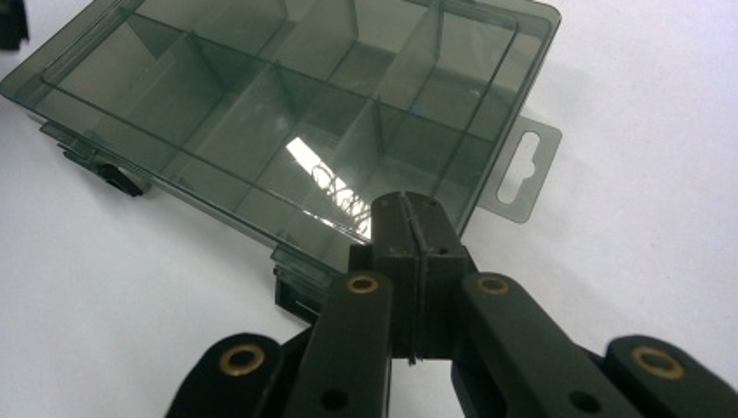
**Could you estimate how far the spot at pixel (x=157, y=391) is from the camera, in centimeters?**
~14.8 cm

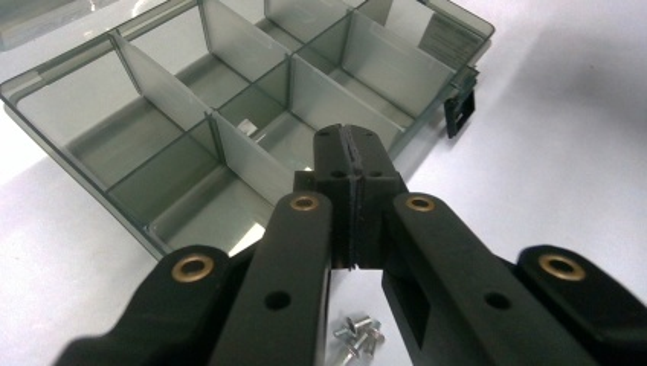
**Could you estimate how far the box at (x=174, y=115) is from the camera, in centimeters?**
~16.8 cm

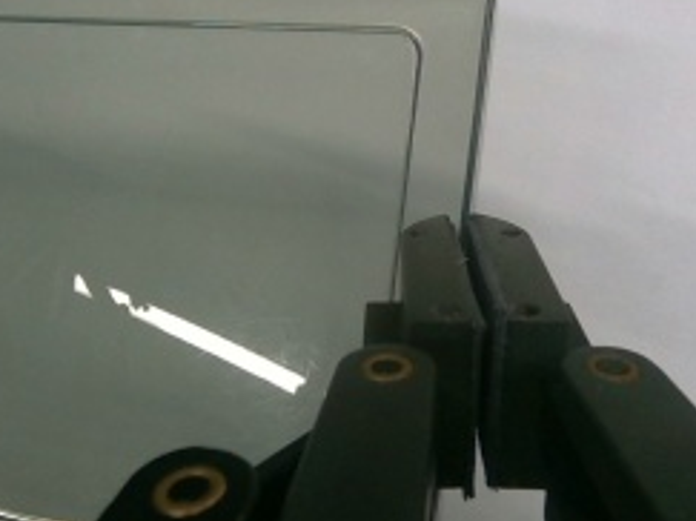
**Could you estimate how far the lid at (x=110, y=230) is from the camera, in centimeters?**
~19.0 cm

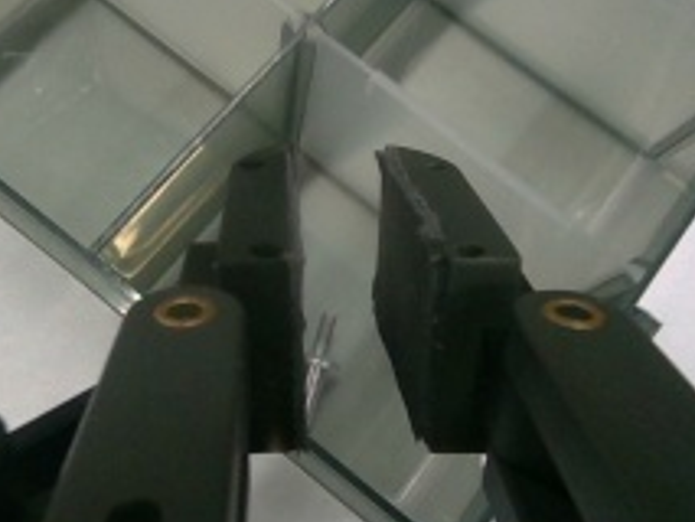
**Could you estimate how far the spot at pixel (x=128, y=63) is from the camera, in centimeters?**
~14.9 cm

